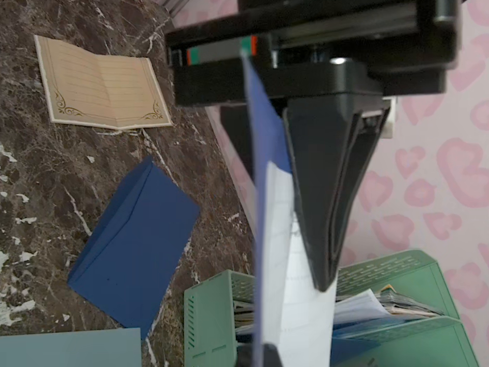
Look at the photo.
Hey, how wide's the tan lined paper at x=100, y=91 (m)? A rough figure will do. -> Roughly 0.18 meters.
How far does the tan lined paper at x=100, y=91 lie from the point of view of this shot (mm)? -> 532 millimeters from the camera.
